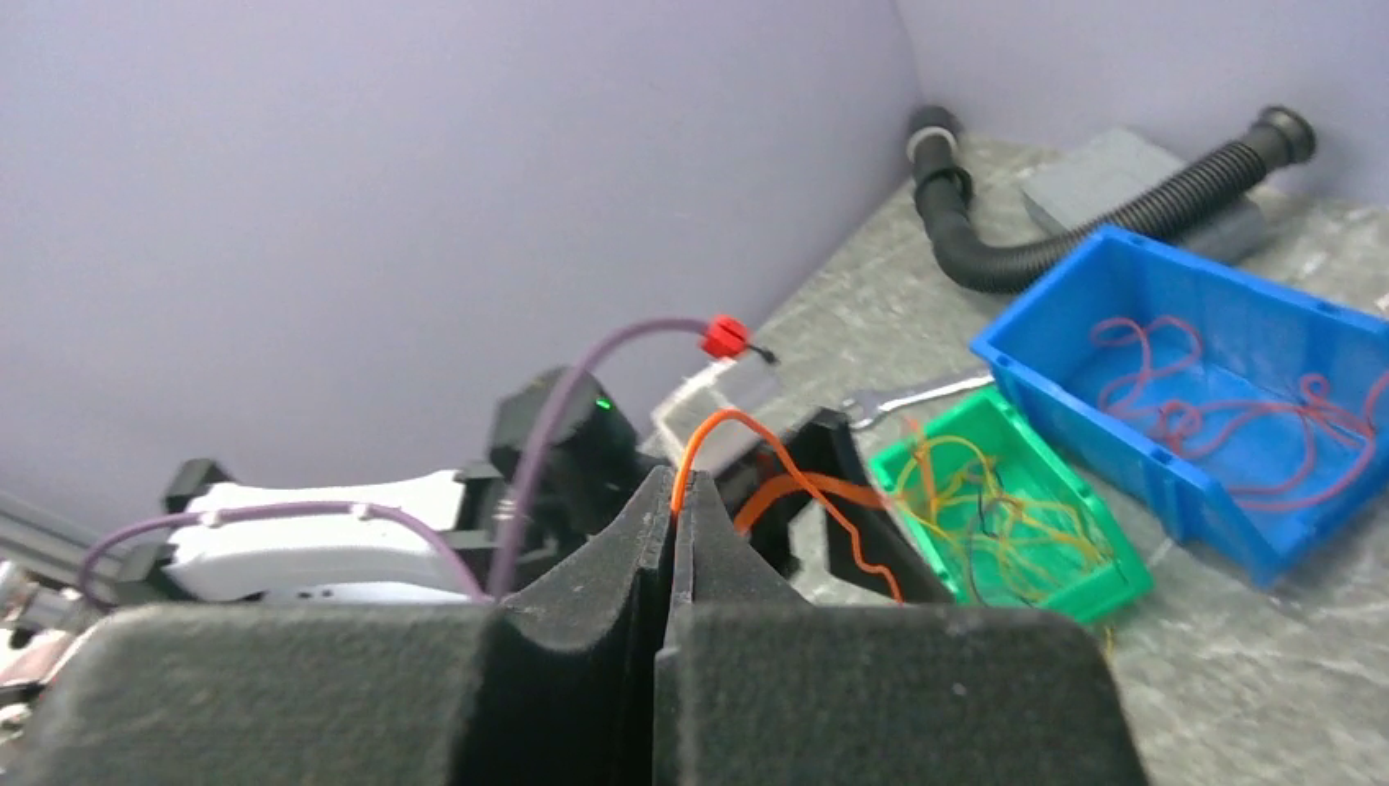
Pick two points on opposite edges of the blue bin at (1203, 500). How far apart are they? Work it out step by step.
True size ≈ 16.9 cm
Edge pixels: (1121, 487), (1278, 285)
Apparent size = √((1278 − 1121)² + (487 − 285)²) = 256 px
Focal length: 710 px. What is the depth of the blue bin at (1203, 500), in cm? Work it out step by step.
Depth = focal length × true size ÷ apparent size = 710 × 16.9 ÷ 256 = 46.9 cm
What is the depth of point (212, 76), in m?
0.560
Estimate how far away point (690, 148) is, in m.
0.797
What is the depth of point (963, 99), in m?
0.881
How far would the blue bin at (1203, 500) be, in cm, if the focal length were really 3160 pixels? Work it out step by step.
Depth = focal length × true size ÷ apparent size = 3160 × 16.9 ÷ 256 = 208.6 cm
